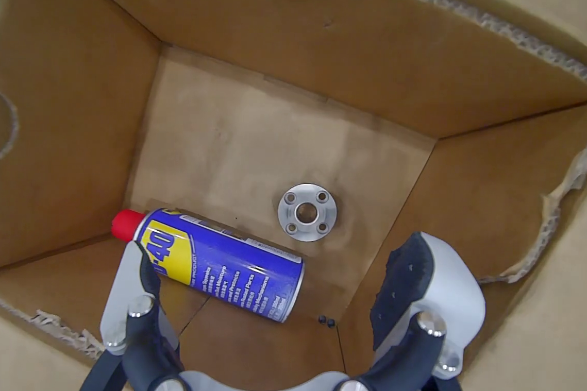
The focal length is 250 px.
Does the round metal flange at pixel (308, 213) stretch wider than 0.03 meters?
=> Yep
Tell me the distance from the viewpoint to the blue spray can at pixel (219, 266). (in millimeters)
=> 216 millimeters, roughly.
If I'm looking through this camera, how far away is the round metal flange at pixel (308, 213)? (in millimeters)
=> Its depth is about 244 millimeters.
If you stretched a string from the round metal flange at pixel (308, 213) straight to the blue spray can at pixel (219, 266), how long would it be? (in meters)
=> Roughly 0.099 meters in a straight line.
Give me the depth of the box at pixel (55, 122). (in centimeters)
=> The camera is 17.9 centimeters from the box at pixel (55, 122).
